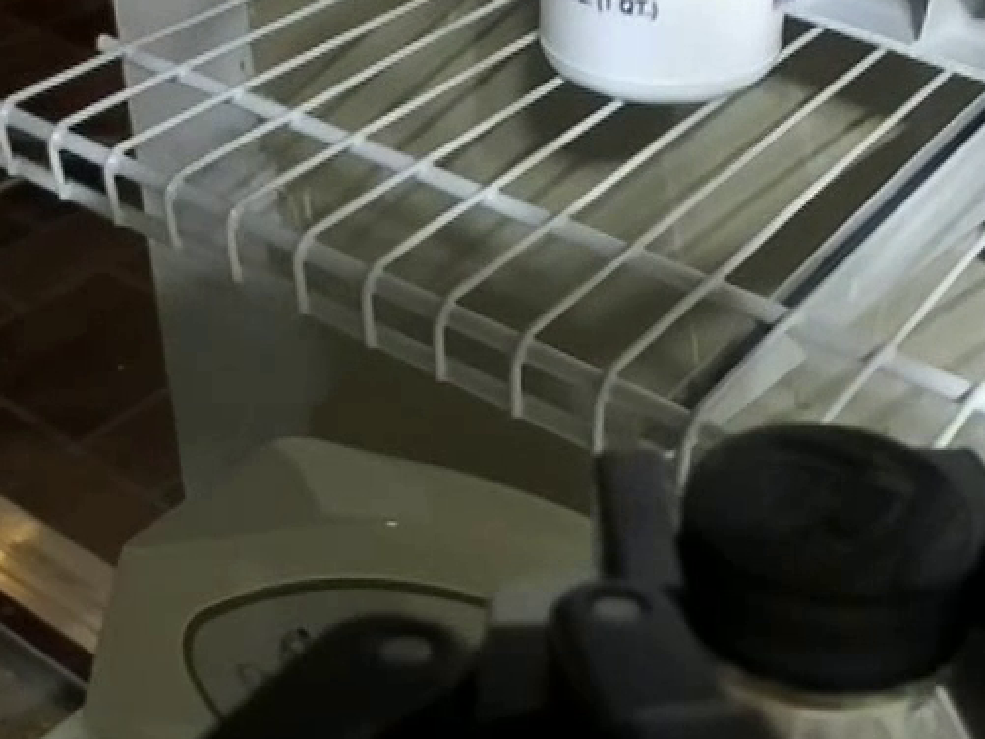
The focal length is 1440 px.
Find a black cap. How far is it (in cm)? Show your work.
Position in the image: (828, 539)
Edges: (678, 538), (968, 579)
Size in pixels = √((968 - 678)² + (579 - 538)²) = 293 px
Real size ≈ 2.8 cm
Depth = focal length · real size / size in pixels = 1440 · 2.8 / 293 = 13.8 cm
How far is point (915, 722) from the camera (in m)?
0.144
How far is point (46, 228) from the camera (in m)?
2.373
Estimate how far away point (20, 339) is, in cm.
213.8
